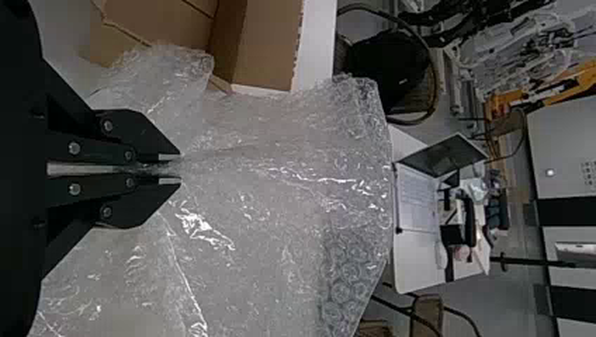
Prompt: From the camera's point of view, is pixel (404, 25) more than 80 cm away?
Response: Yes.

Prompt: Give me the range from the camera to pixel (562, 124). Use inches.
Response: 308 in.

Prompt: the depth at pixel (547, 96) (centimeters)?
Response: 494 cm.

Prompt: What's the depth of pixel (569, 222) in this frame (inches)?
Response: 299 in.

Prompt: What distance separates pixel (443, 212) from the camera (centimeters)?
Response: 129 cm.

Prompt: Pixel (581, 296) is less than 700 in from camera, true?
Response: Yes.

